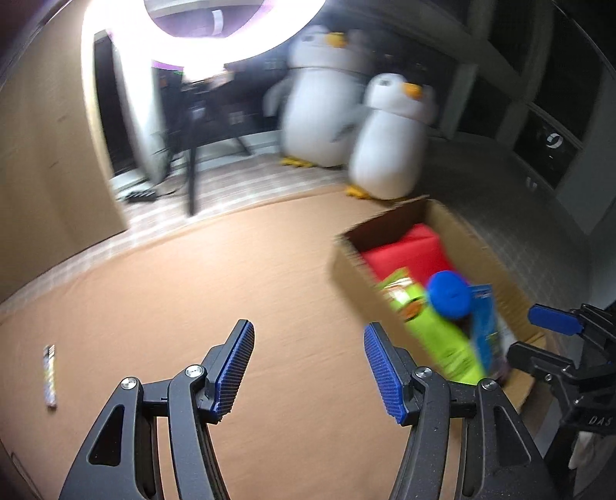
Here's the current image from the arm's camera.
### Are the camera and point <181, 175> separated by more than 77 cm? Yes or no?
no

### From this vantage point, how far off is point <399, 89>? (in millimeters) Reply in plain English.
Point <399, 89> lies at roughly 227 mm from the camera.

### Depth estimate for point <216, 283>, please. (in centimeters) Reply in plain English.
Point <216, 283> has a depth from the camera of 24.9 cm.

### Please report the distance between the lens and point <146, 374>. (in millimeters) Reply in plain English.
Point <146, 374> has a depth from the camera of 176 mm.

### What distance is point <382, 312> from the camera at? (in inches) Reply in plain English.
The camera sees point <382, 312> at a depth of 7.9 in.

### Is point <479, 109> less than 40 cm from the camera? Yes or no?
no

